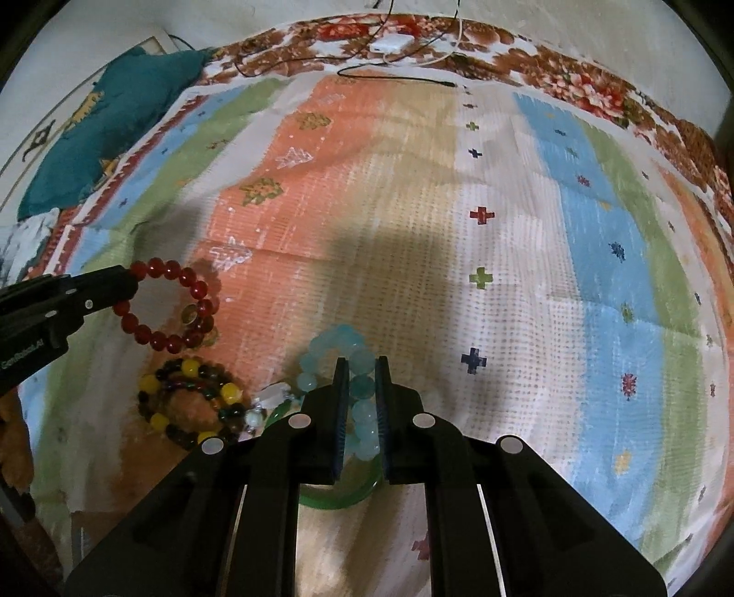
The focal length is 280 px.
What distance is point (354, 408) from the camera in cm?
11.9

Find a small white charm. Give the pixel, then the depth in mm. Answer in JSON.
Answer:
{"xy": [275, 395], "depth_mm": 151}

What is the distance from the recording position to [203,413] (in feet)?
0.501

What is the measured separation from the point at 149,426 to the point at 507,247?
0.297 metres

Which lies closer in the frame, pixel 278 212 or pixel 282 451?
pixel 282 451

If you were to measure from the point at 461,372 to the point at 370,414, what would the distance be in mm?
67

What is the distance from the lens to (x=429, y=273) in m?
0.191

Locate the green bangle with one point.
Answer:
(340, 498)

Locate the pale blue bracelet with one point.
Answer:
(337, 342)

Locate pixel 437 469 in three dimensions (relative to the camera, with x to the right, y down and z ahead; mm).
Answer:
(18, 42, 59)

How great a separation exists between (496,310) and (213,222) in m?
0.244

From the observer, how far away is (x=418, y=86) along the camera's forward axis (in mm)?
335

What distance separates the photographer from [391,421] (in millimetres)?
81

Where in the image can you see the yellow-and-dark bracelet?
[188, 402]

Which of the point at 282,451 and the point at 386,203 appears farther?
the point at 386,203

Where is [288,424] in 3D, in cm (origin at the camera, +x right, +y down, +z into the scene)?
(-2.3, 3.7, 7.6)

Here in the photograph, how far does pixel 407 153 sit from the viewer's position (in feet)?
0.834

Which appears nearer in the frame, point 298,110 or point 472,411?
point 472,411

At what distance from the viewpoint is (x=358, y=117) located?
29.2 centimetres

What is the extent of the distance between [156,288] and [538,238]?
327 millimetres

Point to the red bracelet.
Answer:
[170,303]

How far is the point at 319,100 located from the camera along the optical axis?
1.054 feet
